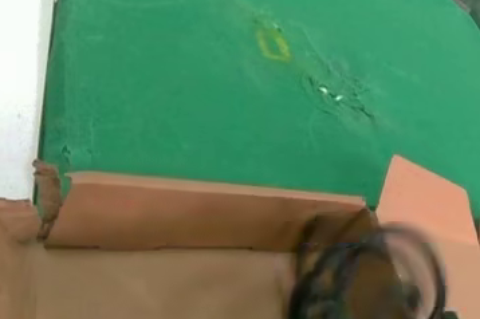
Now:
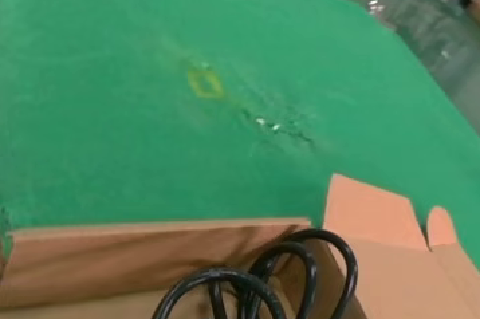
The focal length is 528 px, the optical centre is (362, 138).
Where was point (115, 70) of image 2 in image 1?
[187, 20]
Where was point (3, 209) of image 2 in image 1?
[65, 148]
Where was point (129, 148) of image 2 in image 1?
[192, 101]
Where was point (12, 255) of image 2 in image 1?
[69, 196]
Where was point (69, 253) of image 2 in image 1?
[122, 202]
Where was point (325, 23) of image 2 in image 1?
out of view
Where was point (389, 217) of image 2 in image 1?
[444, 207]
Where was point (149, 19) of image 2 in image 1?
out of view
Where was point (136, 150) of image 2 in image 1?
[198, 104]
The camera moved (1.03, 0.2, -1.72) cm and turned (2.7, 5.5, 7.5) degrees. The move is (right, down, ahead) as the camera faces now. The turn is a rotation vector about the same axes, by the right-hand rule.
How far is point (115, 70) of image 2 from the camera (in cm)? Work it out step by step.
Same point in image 1: (187, 20)
Lens distortion: small
Corrected for the turn = (187, 20) rotated by (-2.7, -5.5, -7.5) degrees = (118, 70)
Shift in x = 118 - 115 = 3 px, too small to triangulate
Depth by eye ≈ 43.5 cm
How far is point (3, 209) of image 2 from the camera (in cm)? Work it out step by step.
Same point in image 1: (65, 148)
Lens distortion: too large to triangulate
Depth by eye ≈ 29.2 cm
